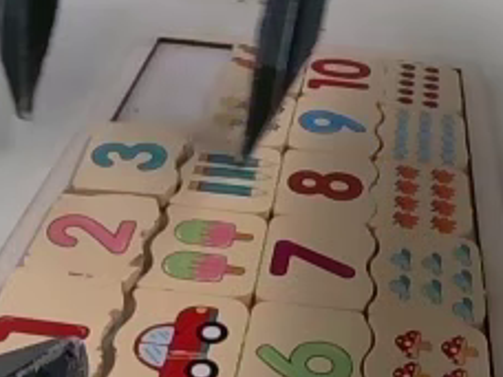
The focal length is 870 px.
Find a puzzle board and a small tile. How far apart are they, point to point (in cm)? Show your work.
Puzzle board: pixel (294, 307), depth ≈ 20.9 cm
Small tile: pixel (301, 367), depth ≈ 19.4 cm
Offset in the image plane ≈ 1.3 cm
Depth offset = 20.9 - 19.4 = 1.5 cm
Total distance = √(offset in the image plane² + depth offset²) = √(1.3² + 1.5²) = 2.0 cm
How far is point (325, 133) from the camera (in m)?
0.28
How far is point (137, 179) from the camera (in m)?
0.25
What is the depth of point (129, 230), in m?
0.23
